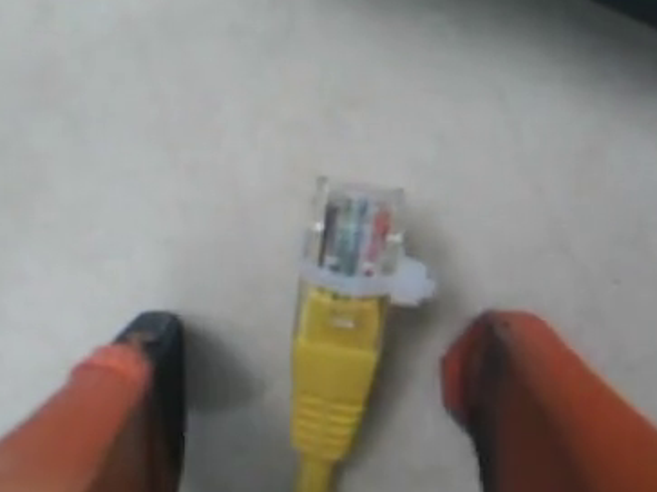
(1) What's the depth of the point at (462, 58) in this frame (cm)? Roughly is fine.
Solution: 11 cm
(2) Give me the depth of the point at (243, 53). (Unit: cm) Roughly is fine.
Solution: 12 cm
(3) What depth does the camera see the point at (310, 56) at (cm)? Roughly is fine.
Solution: 12 cm
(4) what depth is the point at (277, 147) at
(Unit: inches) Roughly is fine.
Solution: 5 in
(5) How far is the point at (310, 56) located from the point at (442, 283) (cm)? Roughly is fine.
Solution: 4 cm
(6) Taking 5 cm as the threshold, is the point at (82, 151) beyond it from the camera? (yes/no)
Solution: Yes
